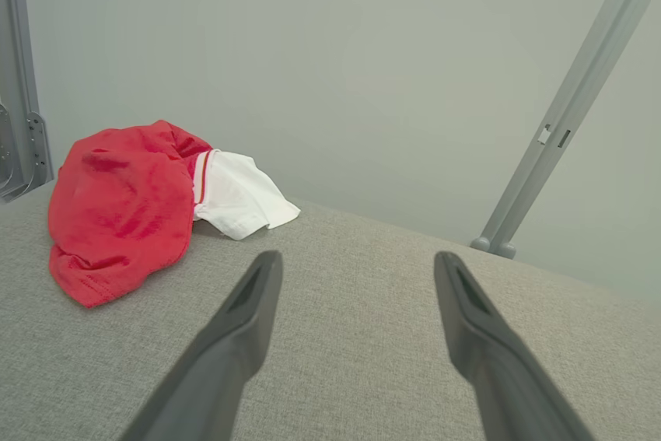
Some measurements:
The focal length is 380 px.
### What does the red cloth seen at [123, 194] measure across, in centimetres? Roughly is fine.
12 cm.

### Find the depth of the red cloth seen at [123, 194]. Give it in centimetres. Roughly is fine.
31 cm.

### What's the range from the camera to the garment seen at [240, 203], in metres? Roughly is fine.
0.36 m.

